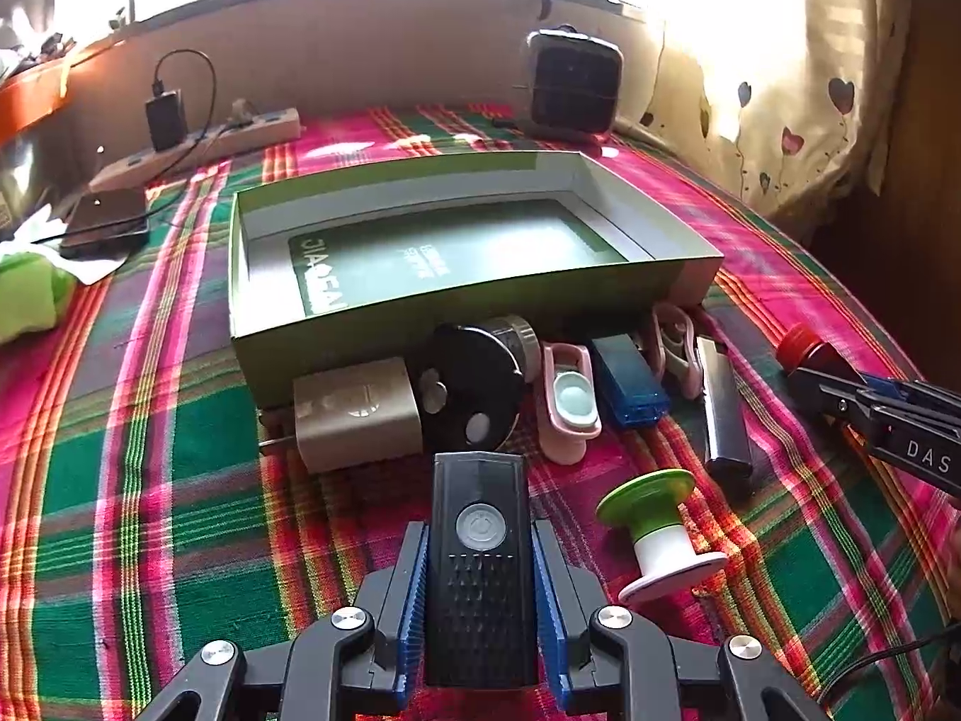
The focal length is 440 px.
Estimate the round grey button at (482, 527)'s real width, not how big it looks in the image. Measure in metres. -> I'd estimate 0.013 metres.
